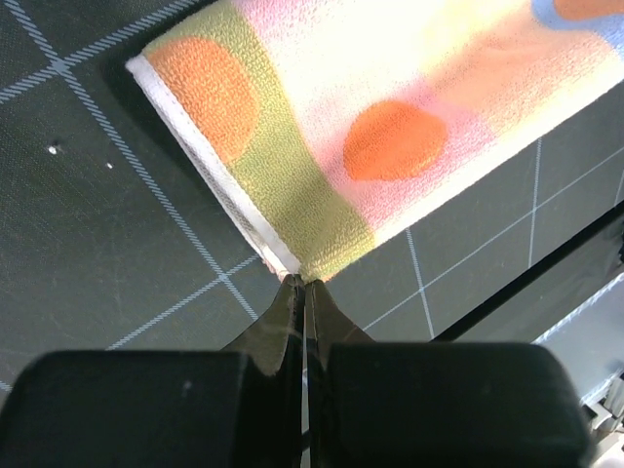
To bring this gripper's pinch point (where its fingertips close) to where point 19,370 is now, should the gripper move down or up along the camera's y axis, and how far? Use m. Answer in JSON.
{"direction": "down", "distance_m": 0.041}

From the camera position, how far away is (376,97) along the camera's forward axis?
0.514ft

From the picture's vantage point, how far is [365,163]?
6.06 inches

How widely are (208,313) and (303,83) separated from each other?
0.12 meters

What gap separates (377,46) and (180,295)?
0.14 metres

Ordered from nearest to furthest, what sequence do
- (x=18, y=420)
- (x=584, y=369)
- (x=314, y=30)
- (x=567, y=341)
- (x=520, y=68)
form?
(x=18, y=420) < (x=314, y=30) < (x=520, y=68) < (x=567, y=341) < (x=584, y=369)

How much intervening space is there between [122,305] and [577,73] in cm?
21.4

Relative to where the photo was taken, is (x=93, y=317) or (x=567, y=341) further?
(x=567, y=341)

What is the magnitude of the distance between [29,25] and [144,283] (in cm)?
10.3

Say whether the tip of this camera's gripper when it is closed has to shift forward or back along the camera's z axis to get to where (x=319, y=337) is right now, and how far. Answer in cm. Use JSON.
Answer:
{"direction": "back", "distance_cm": 6.5}

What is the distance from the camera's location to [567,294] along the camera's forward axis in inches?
15.72

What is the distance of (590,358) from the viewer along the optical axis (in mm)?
560

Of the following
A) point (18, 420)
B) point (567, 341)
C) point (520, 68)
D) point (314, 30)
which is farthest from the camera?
point (567, 341)

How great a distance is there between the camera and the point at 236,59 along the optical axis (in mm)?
124

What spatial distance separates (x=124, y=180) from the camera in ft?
0.48

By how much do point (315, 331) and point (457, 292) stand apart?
240 mm

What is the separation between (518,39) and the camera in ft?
0.53

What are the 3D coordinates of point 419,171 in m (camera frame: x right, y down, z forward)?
(0.041, -0.025, 0.146)

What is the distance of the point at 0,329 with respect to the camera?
153mm

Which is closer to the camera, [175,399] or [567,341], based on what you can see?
[175,399]

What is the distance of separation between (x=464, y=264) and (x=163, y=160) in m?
0.22

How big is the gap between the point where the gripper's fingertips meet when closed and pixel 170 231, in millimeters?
63

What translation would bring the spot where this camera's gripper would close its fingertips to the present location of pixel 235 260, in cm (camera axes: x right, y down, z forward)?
(-3.5, -0.6, 3.9)

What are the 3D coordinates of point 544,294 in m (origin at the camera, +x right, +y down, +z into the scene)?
(0.228, 0.058, 0.373)

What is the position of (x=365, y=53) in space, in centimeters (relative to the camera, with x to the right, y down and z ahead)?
(2.0, -7.0, 14.6)

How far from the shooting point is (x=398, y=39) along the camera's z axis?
150 millimetres

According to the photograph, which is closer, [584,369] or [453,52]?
[453,52]
